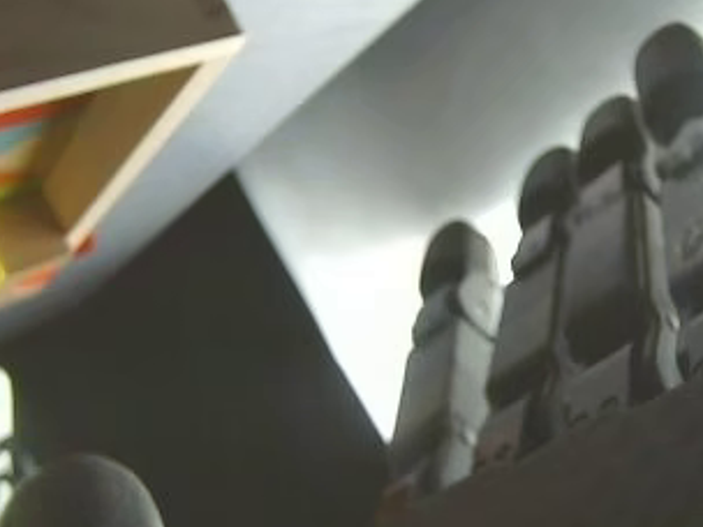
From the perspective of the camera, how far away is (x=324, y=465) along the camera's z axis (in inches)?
28.55

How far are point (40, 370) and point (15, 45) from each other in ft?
2.51

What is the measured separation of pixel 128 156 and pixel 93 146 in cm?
2.5

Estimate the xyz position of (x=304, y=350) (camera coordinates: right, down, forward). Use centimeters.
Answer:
(-4.2, 7.9, 69.8)

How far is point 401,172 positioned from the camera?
57.3 centimetres

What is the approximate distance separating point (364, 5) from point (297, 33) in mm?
30

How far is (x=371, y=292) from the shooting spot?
0.65 m

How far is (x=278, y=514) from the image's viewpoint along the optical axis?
77.0cm

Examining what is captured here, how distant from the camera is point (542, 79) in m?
0.47

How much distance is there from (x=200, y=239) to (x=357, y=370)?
0.18 m

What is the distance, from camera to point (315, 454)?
726mm

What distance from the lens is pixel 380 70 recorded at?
0.54 m

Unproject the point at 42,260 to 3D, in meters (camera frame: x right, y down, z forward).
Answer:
(-0.122, 0.000, 0.327)

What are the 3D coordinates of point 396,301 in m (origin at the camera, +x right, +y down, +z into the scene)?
(0.038, 0.032, 0.642)

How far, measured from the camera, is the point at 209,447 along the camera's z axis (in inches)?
31.08

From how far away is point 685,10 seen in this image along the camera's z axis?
395mm
